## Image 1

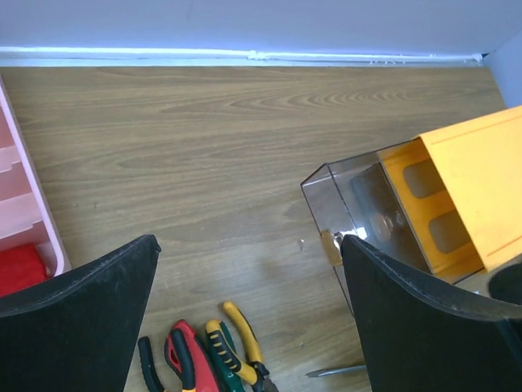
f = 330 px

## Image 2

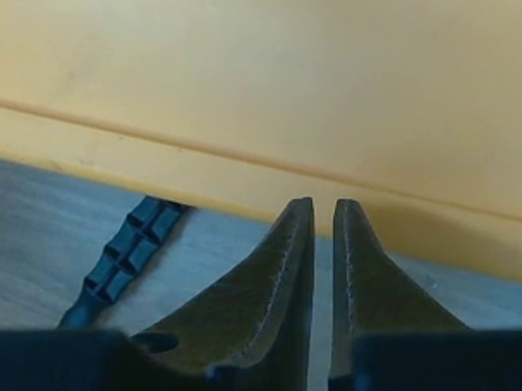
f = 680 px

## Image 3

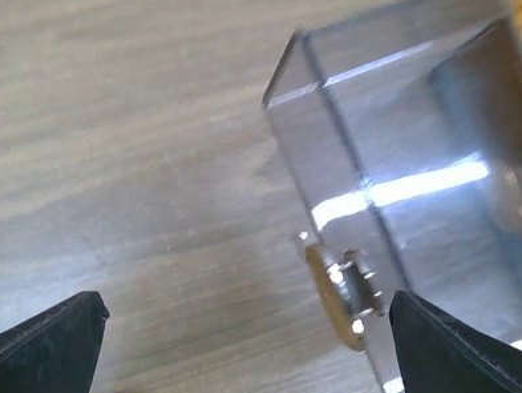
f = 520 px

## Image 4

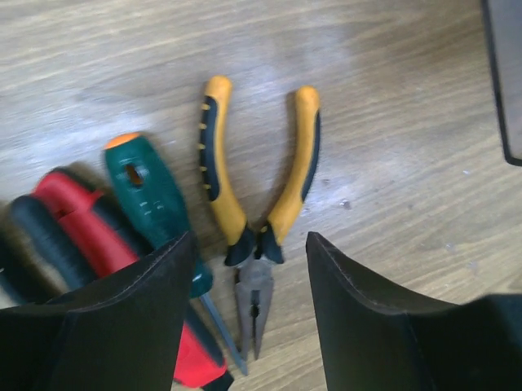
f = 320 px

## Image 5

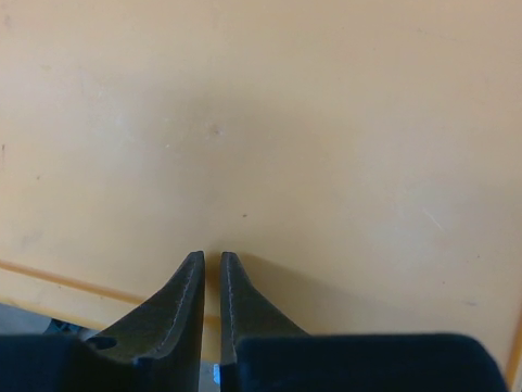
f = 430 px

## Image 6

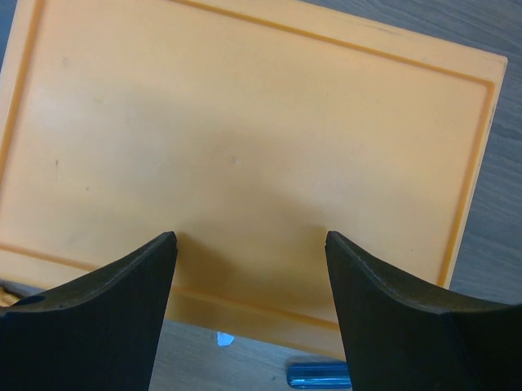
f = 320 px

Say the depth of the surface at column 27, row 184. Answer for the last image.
0.149 m
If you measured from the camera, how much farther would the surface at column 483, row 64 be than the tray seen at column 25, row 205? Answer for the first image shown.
0.372 m
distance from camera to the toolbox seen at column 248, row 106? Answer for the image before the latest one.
0.148 m
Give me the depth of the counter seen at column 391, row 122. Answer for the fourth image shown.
0.189 m
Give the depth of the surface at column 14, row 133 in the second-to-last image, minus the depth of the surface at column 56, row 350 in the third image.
0.041 m
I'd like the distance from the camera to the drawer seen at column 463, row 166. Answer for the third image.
0.311 m
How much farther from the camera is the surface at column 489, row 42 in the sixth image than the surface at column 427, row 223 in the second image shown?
0.151 m
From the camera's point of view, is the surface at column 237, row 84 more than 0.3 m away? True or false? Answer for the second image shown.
false
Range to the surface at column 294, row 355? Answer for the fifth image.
0.033 m
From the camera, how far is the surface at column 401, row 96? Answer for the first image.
0.592 m
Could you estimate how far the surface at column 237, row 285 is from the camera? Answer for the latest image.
0.154 m
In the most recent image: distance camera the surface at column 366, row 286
0.093 m
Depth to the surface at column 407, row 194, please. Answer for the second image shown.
0.151 m
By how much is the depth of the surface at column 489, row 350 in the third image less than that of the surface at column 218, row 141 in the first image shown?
0.361 m
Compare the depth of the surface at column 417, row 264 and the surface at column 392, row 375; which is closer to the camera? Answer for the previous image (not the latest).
the surface at column 392, row 375
